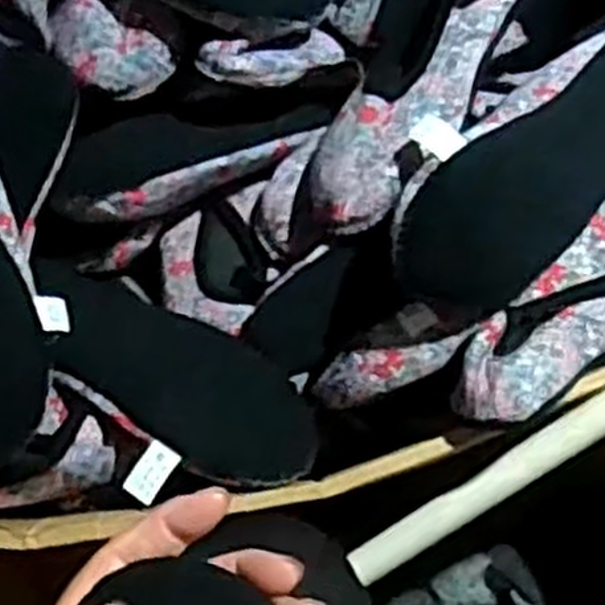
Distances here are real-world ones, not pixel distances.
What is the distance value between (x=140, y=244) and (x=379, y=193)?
0.182 metres

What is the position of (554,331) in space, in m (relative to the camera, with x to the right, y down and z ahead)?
(0.157, 0.018, 0.636)

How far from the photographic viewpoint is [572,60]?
0.691 metres

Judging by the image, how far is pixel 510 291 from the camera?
0.664 metres

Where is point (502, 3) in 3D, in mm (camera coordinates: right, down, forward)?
(136, -203, 701)

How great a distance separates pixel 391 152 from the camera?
26.38 inches

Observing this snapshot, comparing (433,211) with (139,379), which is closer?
(433,211)

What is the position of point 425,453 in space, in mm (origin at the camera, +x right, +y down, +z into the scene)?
(76, 93, 632)

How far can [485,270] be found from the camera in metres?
0.656

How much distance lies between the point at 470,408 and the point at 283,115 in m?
0.285

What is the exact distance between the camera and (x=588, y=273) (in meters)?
0.660

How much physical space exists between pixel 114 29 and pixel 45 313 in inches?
9.51

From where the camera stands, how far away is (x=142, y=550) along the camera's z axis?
13.91 inches

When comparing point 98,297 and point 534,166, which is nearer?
point 534,166

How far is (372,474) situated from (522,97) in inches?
10.44

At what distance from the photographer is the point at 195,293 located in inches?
28.17

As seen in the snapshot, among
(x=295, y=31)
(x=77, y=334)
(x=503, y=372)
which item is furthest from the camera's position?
(x=77, y=334)

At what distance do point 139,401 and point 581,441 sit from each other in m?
0.342

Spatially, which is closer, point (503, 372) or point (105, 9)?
point (503, 372)

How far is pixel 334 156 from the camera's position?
683 mm

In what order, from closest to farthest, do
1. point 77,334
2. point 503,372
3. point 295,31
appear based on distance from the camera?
point 503,372, point 295,31, point 77,334

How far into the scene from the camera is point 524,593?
79.3cm

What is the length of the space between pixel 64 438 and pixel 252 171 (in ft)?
0.749
